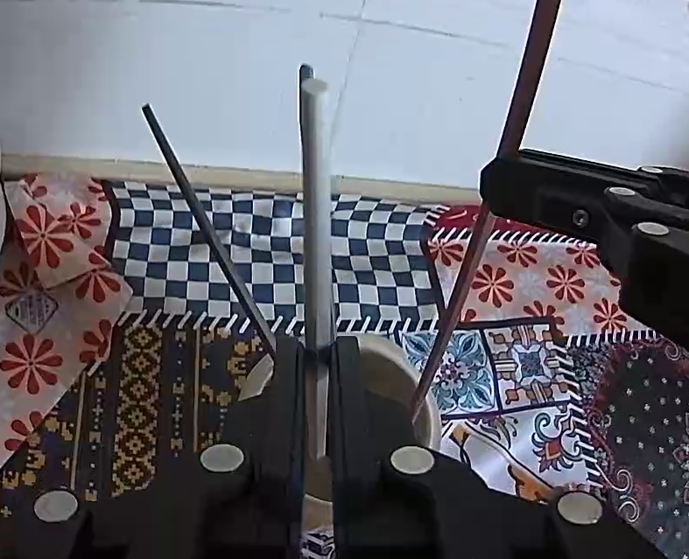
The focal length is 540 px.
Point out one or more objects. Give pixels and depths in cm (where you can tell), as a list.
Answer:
- smooth white stick [316,216]
- patterned cloth [40,356]: 29.9 cm

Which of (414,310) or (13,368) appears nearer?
(13,368)

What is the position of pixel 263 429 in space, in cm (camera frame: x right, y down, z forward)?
(-1.4, 2.6, 9.1)

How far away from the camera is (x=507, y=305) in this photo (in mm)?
409

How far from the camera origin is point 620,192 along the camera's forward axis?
12.0 centimetres

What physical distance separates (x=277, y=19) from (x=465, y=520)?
27.8cm

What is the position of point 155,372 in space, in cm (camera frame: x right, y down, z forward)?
(-11.7, 6.0, 31.8)

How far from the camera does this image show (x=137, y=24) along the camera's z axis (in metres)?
0.27

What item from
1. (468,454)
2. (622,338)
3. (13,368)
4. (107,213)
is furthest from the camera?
(622,338)

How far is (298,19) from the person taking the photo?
0.905ft

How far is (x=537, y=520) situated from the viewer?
7.2cm

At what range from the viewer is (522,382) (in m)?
0.37

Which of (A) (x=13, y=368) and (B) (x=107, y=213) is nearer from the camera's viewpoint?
(A) (x=13, y=368)

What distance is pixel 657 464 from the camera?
1.154 ft

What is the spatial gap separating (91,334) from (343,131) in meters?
0.21

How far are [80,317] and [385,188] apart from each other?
231 mm

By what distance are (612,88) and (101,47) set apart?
1.125 feet

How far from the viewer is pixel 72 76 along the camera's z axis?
286 mm
